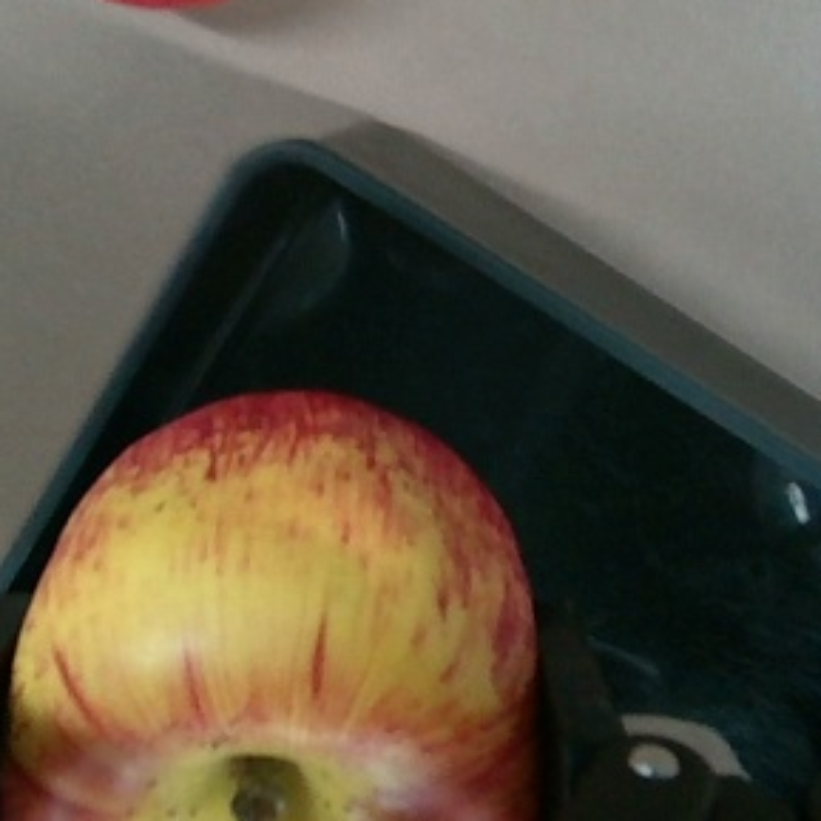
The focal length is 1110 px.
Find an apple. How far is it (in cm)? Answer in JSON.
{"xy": [271, 651], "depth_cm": 11.7}
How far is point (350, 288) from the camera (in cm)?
31.6
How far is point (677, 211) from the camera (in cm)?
29.9
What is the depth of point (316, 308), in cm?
31.9
